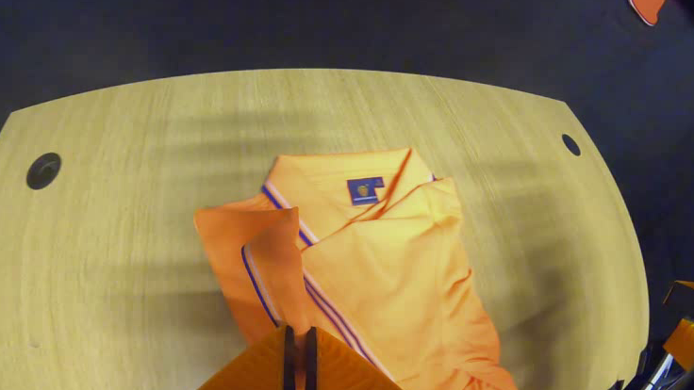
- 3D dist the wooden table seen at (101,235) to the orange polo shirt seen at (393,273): 29 cm
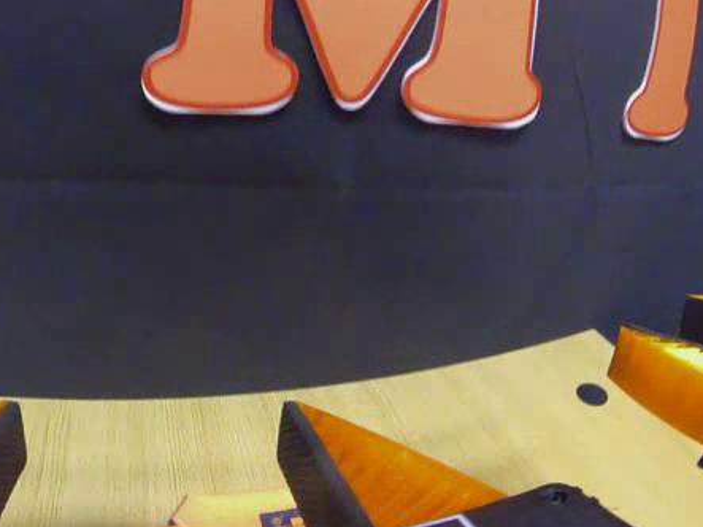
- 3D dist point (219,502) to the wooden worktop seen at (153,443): 12 cm
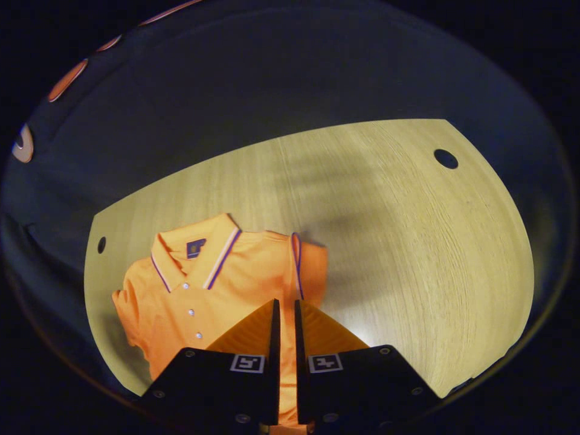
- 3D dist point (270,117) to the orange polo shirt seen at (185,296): 36 cm
